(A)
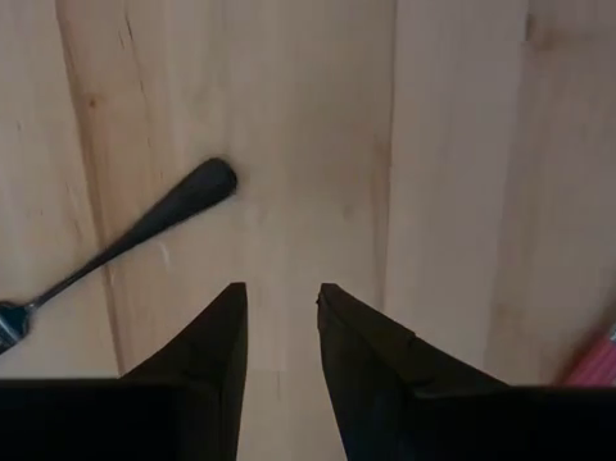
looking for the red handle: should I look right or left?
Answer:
right
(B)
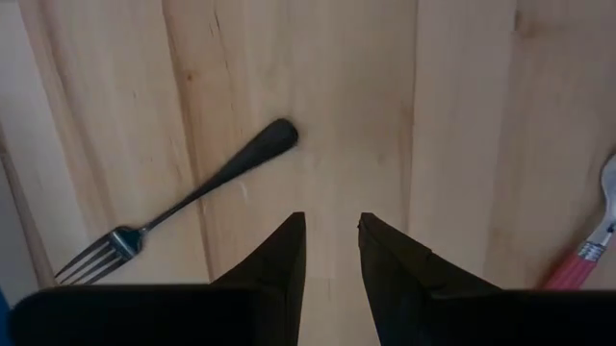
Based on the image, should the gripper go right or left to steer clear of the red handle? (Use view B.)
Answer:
left
